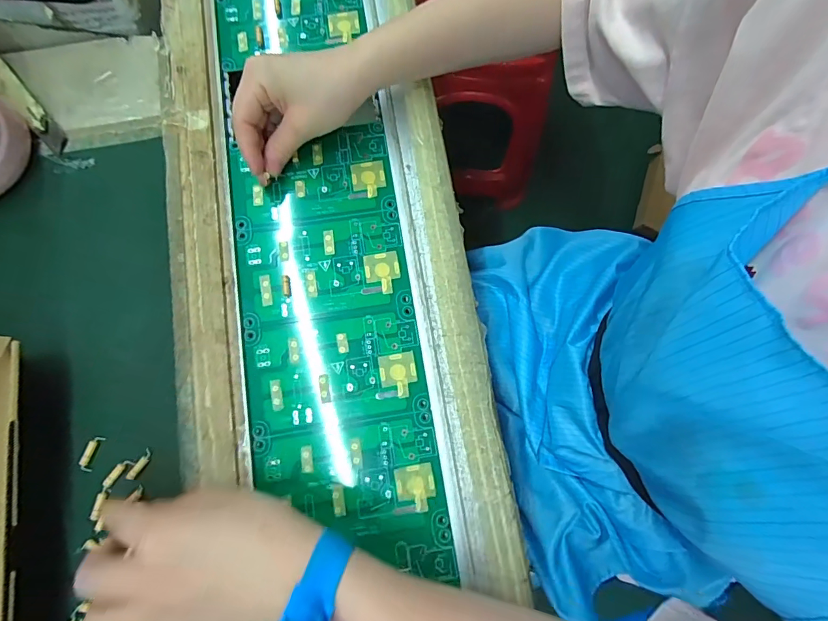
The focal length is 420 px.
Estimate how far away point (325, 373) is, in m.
0.331
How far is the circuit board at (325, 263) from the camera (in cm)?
34.9
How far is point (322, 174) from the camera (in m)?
0.363
